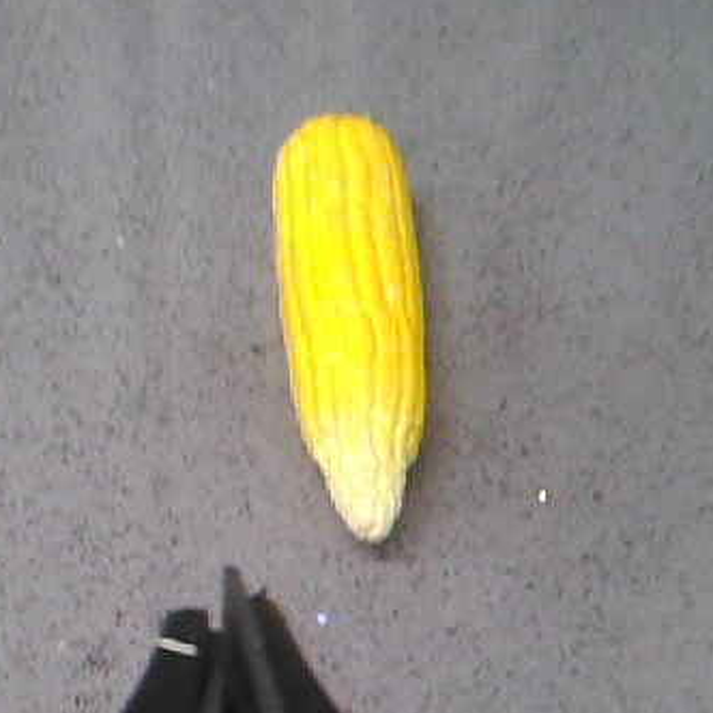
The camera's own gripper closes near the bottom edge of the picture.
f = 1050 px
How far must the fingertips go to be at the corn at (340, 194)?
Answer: 28.0 cm
